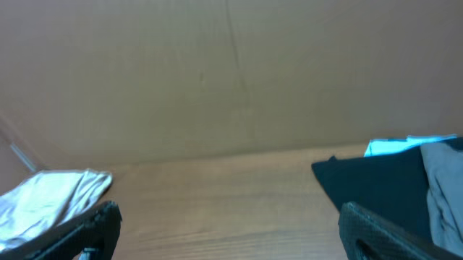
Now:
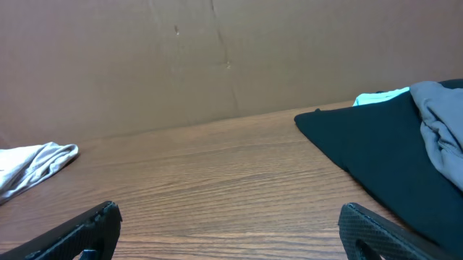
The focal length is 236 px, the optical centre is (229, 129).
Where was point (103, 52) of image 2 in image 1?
[132, 94]
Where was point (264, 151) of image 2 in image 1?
[284, 201]
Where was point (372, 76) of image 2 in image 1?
[386, 123]
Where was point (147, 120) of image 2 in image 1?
[172, 151]
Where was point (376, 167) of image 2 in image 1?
hidden
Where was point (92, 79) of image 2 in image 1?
[122, 115]
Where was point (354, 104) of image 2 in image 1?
[367, 152]
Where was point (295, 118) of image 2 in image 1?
[312, 167]
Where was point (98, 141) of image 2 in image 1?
[126, 167]
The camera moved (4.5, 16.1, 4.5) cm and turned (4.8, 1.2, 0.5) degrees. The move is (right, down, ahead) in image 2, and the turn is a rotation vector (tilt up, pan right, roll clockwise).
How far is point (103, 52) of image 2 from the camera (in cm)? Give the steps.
Match in image 1: (132, 94)
Lens distortion: small
With the camera's turn undone = (132, 94) rotated by (-4.8, -1.2, -0.5) degrees = (127, 115)
Disparity in y = 115 - 52 = 63 px
Pixels from centre = 115 - 129 = -14 px
Depth = (focal length * move down - pixels from centre * move ahead) / disparity = (236 * 16.1 - (-14) * 4.5) / 63 = (3799.6 - (-63)) / 63 = 3862.6 / 63 = 61.3 cm
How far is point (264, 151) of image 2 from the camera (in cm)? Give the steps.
Match in image 1: (284, 201)
Lens distortion: small
With the camera's turn undone = (284, 201) rotated by (-4.8, -1.2, -0.5) degrees = (281, 222)
Disparity in y = 222 - 151 = 71 px
Pixels from centre = 222 - 129 = 93 px
Depth = (focal length * move down - pixels from centre * move ahead) / disparity = (236 * 16.1 - 93 * 4.5) / 71 = (3799.6 - 418.5) / 71 = 3381.1 / 71 = 47.6 cm
